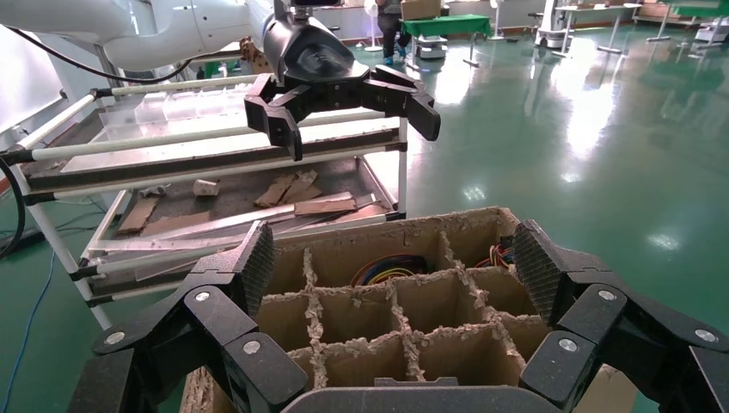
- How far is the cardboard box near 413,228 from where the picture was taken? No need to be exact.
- About 0.5 meters.
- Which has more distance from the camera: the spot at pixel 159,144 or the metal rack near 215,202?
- I'd go with the metal rack near 215,202.
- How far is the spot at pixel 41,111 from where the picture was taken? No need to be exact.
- 3.6 meters or so.
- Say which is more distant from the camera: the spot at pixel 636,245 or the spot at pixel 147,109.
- That would be the spot at pixel 636,245.
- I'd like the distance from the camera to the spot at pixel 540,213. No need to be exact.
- Maybe 2.2 meters.
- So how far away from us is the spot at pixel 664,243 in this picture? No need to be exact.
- 1.9 meters or so.
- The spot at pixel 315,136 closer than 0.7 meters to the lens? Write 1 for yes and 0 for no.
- 0
